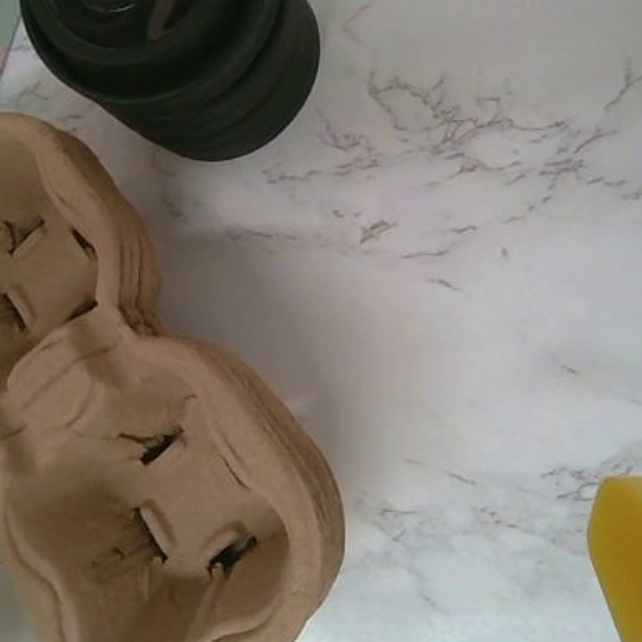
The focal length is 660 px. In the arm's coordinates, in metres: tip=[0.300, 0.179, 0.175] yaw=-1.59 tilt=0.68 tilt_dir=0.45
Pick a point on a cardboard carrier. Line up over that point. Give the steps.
Cardboard carrier: pixel (100, 399)
Spot straight below the gripper: (424, 419)
Offset right in the image: about -0.096 m
Offset up in the image: about 0.009 m
Image right, in the arm's axes = (cos(yaw), sin(yaw)) = (cos(-1.59), sin(-1.59)) = (-0.019, -1.000)
Image up, in the arm's axes = (-sin(yaw), cos(yaw)) = (1.000, -0.019)
Move = offset right * image right + offset up * image up = -0.096 * (-0.019, -1.000) + 0.009 * (1.000, -0.019) = (0.011, 0.096) m
Goal = tip + move = (0.300, 0.179) + (0.011, 0.096) = (0.311, 0.275) m
Length of the move = sqrt(0.011^2 + 0.096^2) = 0.097 m
Lined up to begin with (within 0.02 m)? 0.097 >= 0.02, so no
